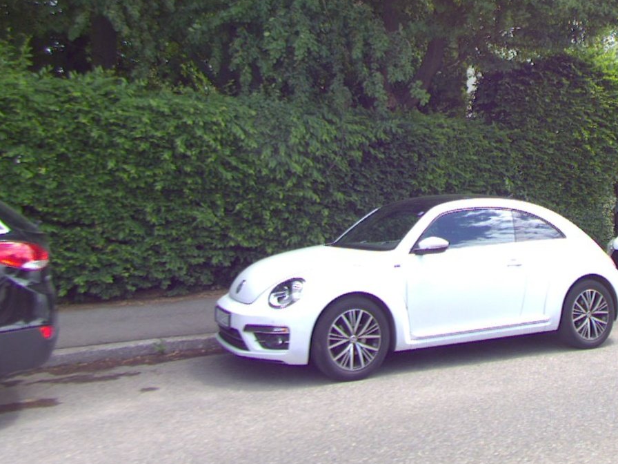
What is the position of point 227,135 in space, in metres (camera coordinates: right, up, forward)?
(-1.01, 1.19, 8.83)

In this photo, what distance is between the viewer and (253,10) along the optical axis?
9.65m

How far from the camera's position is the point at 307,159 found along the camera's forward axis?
9.19m

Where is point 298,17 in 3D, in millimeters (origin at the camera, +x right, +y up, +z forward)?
(-146, 2915, 9536)

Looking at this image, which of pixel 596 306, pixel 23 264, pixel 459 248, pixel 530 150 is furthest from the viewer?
pixel 530 150

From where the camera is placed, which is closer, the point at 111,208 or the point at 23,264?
the point at 23,264

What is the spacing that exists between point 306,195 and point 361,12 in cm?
270

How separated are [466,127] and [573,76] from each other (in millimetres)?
2565

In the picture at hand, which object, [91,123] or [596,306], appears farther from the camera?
[91,123]

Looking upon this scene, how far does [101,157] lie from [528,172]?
22.4ft

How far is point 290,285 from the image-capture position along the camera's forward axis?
5.97 meters

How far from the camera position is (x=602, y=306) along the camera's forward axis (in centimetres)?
656

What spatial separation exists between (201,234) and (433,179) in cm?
354

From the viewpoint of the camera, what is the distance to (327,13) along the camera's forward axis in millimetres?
9985

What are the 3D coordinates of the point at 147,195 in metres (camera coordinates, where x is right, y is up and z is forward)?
(-1.94, 0.44, 8.65)

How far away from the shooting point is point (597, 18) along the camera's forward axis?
10.6 meters

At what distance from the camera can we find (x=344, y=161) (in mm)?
9558

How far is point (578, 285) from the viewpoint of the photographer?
6482 millimetres

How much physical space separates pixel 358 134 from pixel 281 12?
204 cm

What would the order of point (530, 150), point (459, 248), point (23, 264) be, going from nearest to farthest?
point (23, 264) → point (459, 248) → point (530, 150)

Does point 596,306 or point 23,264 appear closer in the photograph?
point 23,264

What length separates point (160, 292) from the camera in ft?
29.0

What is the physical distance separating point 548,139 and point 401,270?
6.49m
